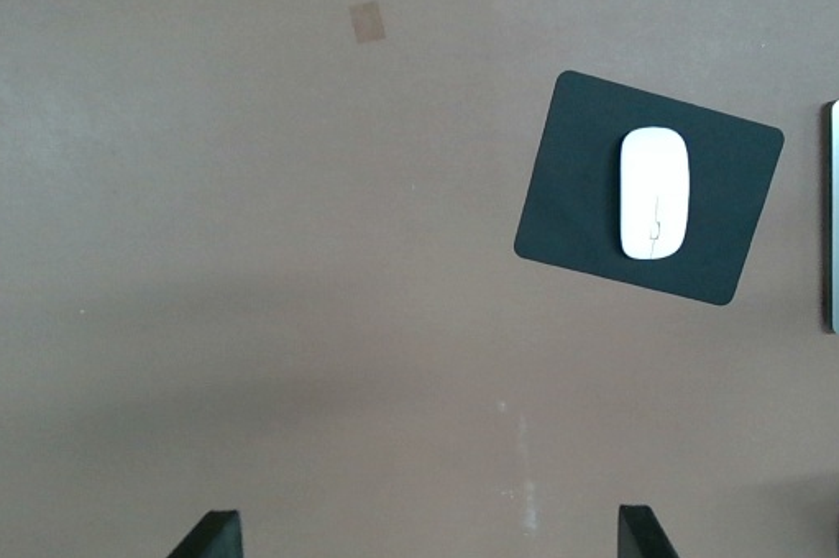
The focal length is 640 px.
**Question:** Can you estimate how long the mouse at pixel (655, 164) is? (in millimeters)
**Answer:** About 112 millimeters.

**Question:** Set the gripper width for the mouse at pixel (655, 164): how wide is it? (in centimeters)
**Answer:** About 5.9 centimeters.

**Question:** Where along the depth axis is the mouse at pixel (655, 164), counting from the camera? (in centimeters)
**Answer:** About 54.1 centimeters.

